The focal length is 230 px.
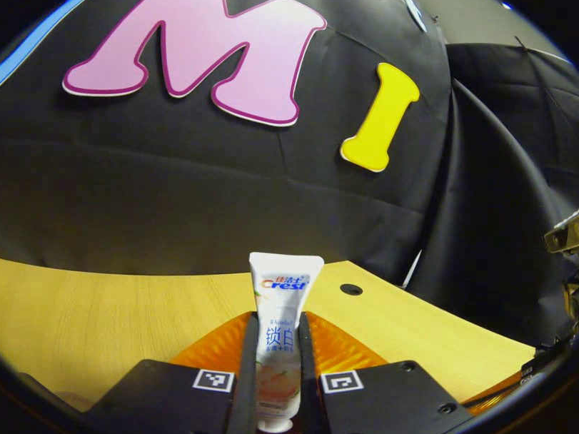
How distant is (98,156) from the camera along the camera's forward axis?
228mm

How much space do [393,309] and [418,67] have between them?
739 millimetres

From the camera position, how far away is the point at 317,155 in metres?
0.41

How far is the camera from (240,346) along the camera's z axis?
0.305ft

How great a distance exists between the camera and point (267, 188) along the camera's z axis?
15.36 inches

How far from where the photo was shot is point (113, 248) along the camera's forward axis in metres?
0.29

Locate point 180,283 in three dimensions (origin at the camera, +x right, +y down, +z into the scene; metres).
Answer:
(-0.197, 0.138, 0.369)

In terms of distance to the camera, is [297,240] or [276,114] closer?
[276,114]

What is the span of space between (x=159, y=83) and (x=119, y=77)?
0.07 metres

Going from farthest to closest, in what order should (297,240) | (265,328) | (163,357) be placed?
(297,240), (163,357), (265,328)

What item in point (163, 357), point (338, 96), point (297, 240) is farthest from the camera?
point (297, 240)

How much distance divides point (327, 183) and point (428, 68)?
0.59 meters

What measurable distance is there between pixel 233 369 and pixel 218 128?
1.087ft

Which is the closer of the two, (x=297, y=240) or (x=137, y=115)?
(x=137, y=115)

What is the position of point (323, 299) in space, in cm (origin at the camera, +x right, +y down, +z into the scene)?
(6.7, 18.4, 42.0)

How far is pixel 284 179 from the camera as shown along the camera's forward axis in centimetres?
39.9

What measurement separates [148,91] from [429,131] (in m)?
0.72

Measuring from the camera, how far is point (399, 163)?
543 millimetres

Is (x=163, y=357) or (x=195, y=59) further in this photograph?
(x=195, y=59)

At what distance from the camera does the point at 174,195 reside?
1.042ft

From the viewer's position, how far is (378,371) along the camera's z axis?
63 millimetres

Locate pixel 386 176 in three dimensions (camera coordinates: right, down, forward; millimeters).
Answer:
(248, -115, 537)

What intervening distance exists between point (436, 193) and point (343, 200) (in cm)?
43.3
